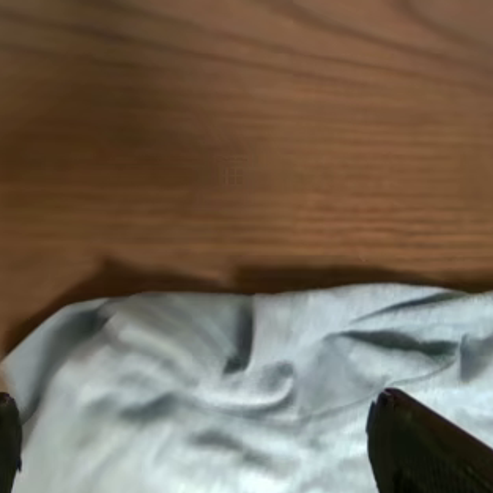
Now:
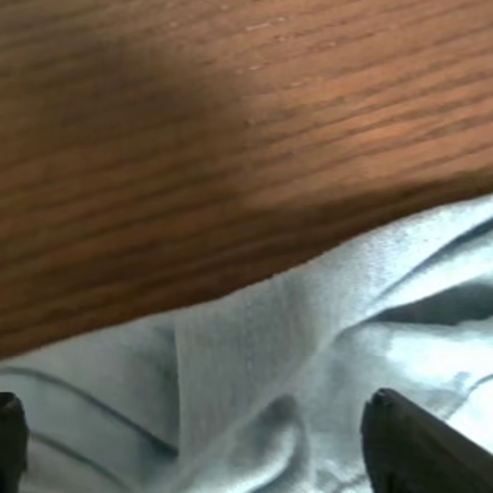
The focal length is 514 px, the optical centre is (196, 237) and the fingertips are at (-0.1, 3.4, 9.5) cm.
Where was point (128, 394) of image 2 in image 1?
[218, 333]
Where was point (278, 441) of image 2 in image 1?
[283, 382]
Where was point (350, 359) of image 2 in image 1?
[329, 352]
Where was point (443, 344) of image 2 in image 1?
[381, 357]
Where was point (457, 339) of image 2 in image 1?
[389, 356]
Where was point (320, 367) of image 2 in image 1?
[312, 351]
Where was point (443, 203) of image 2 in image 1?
[399, 282]
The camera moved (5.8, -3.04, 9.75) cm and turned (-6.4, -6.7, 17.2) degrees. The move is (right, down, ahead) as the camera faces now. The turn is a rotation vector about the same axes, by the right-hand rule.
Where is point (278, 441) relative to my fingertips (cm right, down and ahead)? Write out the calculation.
In image 1: (283, 382)
Lens distortion: small
Without the rotation = (283, 382) rotated by (6.4, 6.7, -17.2) degrees = (374, 285)
Parallax in y = 285 - 441 = -156 px
Pixels from centre = 285 - 237 = 48 px
Depth = (focal length * move down - pixels from centre * move ahead) / parallax = (514 * (-3.04) - 48 * 9.75) / (-156) = (-1562.56 - 468) / (-156) = -2030.56 / (-156) = 13.0 cm
Right of the camera = (x - centre x) * depth / focal length = (278 - 196) * 13.0 / 514 = 2.1 cm
Down from the camera = (y - centre y) * depth / focal length = (441 - 237) * 13.0 / 514 = 5.2 cm
Offset = (right, down, depth) - fingertips = (2.1, 5.2, 13.0) - (-0.1, 3.4, 9.5) = (2.2, 1.8, 3.5) cm
Would closing now pinch that exact spot? no
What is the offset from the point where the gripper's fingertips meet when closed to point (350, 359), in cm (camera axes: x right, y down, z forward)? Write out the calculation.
In image 1: (329, 352)
Lens distortion: small
Without the rotation = (329, 352) rotated by (6.4, 6.7, -17.2) degrees = (413, 243)
Parallax in y = 243 - 359 = -116 px
Pixels from centre = 243 - 237 = 6 px
Depth = (focal length * move down - pixels from centre * move ahead) / parallax = (514 * (-3.04) - 6 * 9.75) / (-116) = (-1562.56 - 58.5) / (-116) = -1621.06 / (-116) = 14.0 cm
Right of the camera = (x - centre x) * depth / focal length = (350 - 196) * 14.0 / 514 = 4.2 cm
Down from the camera = (y - centre y) * depth / focal length = (359 - 237) * 14.0 / 514 = 3.3 cm
Offset = (right, down, depth) - fingertips = (4.2, 3.3, 14.0) - (-0.1, 3.4, 9.5) = (4.3, -0.1, 4.5) cm
Would closing now pinch that exact spot? no
